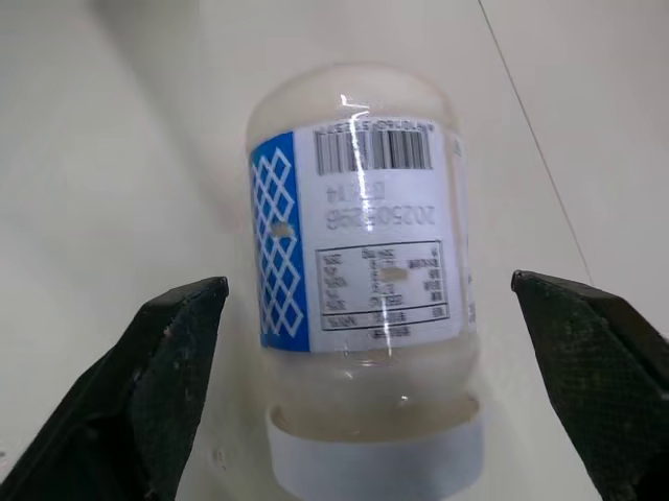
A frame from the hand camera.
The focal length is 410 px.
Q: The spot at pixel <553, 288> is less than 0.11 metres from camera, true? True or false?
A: true
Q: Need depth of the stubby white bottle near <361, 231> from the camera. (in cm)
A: roughly 8.3 centimetres
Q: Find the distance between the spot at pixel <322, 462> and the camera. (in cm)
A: roughly 8.2 centimetres
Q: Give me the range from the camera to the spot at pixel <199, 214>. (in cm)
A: roughly 12.3 centimetres
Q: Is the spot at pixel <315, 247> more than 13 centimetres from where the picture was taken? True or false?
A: false
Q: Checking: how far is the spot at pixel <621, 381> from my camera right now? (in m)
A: roughly 0.064 metres
